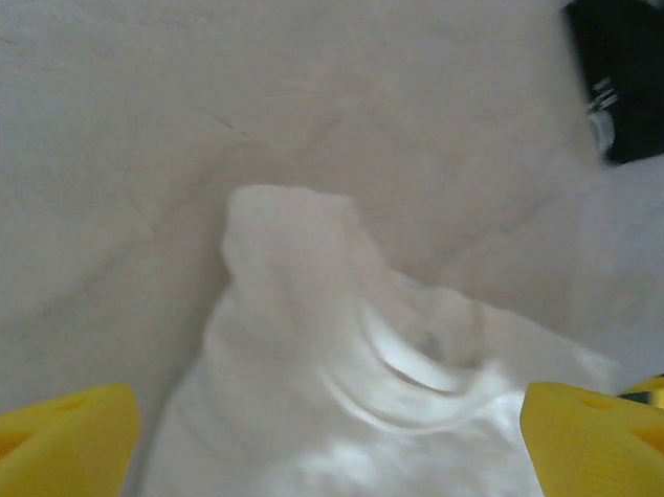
Prompt: Need depth of the neckline at pixel (416, 359) from the camera. (Unit: centimetres)
Response: ~21.5 centimetres.

Prompt: distance camera the point at (160, 166)
(Unit: centimetres)
Response: ~18.5 centimetres.

Prompt: What's the camera's distance to the point at (78, 172), in centimetres?
Response: ~16.8 centimetres.

Prompt: As seen in the photo, which lies farther from the camera: the point at (85, 346) or the point at (624, 175)?
Response: The point at (624, 175).

Prompt: Estimate the true distance between the neckline at pixel (416, 359) and the point at (78, 172). (Unit: centimetres)
Response: ~18.0 centimetres.

